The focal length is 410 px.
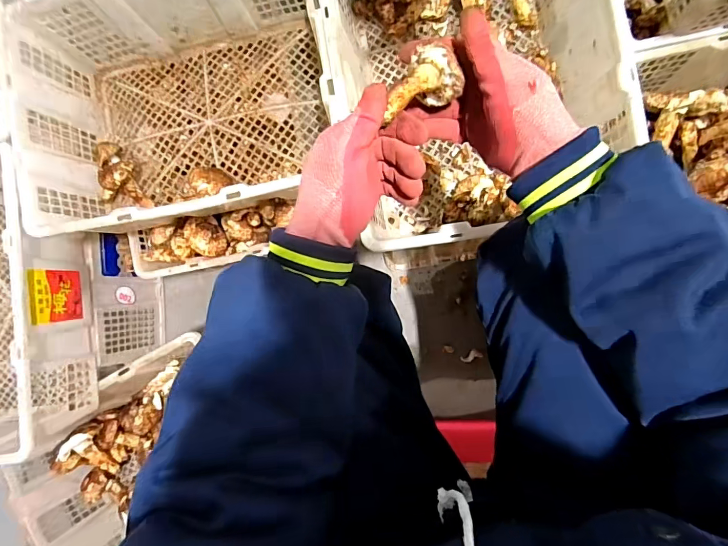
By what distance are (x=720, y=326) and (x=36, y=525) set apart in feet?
3.51

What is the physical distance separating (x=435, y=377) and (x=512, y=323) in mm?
473

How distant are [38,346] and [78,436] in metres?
0.25

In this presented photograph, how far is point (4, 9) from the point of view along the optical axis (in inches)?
23.57

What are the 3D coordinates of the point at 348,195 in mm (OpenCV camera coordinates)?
(-11, -55, 292)

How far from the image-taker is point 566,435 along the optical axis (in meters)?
0.34

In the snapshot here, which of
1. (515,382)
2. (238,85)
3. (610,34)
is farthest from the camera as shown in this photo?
(238,85)

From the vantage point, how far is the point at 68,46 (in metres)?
0.69

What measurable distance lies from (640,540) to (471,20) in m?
0.32

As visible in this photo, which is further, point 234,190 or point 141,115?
point 141,115

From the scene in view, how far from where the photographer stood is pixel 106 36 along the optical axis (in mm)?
685

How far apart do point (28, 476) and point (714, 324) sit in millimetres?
1065

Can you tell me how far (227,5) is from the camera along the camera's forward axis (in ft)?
2.11

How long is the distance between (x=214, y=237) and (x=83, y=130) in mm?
280

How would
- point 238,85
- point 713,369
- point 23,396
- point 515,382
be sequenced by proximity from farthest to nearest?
point 238,85
point 23,396
point 515,382
point 713,369

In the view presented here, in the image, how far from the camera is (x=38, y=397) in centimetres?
62.7

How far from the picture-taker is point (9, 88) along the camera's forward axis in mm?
597

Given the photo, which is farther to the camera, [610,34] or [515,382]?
[610,34]

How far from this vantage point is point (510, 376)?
37.8cm

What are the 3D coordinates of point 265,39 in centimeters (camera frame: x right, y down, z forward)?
(-17.2, -40.9, 71.3)

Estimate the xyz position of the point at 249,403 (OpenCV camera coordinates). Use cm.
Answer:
(-7.4, 8.5, 26.6)

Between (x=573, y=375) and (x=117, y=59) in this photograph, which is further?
(x=117, y=59)

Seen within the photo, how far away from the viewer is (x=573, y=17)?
0.56 meters
